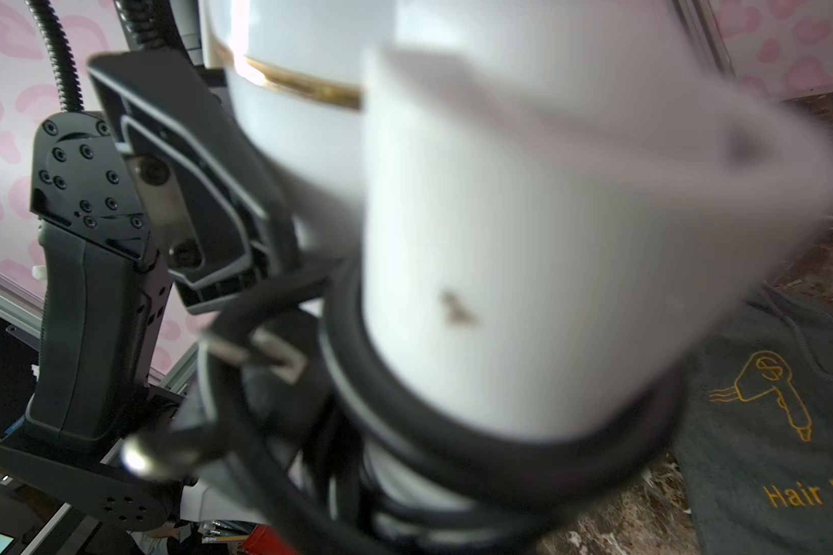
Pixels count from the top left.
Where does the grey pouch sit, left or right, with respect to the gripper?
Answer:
right
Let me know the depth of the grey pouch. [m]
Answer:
0.246
